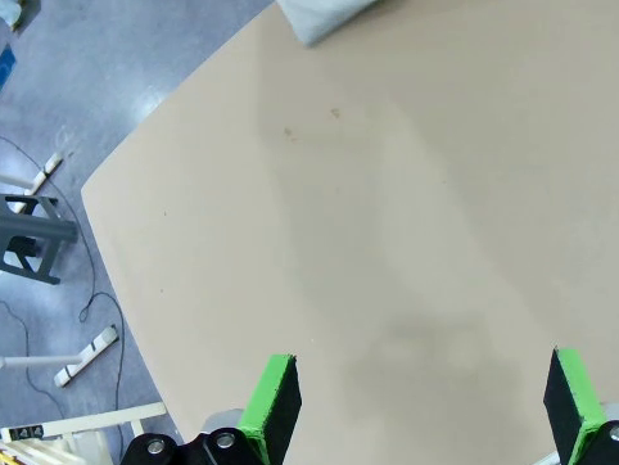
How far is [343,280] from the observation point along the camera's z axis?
0.456 meters

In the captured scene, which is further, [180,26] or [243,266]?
[180,26]

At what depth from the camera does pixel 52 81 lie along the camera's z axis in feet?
7.240

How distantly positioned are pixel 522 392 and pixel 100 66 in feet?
7.417

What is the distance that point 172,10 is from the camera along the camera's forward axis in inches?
73.20

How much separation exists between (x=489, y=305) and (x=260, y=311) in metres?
0.237

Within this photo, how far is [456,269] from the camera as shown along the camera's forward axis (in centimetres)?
41.1

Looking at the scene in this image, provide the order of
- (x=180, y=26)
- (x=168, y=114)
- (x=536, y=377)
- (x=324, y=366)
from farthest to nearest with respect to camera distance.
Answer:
(x=180, y=26)
(x=168, y=114)
(x=324, y=366)
(x=536, y=377)

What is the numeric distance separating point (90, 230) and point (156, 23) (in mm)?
972

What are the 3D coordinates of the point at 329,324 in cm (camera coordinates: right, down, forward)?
(1.9, 9.2, 45.8)

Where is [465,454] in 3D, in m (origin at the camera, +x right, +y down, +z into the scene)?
(0.142, 0.210, 0.385)

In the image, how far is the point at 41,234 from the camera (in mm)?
1817

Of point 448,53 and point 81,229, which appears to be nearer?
point 448,53

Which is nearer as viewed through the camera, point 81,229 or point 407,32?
point 407,32

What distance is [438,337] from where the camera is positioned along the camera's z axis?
0.410 metres

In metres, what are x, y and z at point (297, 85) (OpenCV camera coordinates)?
(-0.015, -0.165, 0.505)

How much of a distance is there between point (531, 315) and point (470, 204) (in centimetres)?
11.6

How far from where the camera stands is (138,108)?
6.107ft

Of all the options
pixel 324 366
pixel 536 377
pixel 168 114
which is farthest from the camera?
pixel 168 114

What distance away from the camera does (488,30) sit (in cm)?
41.8

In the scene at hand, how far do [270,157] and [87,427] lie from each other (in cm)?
140.3

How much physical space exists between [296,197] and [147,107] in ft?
5.196

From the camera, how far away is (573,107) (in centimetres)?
37.7
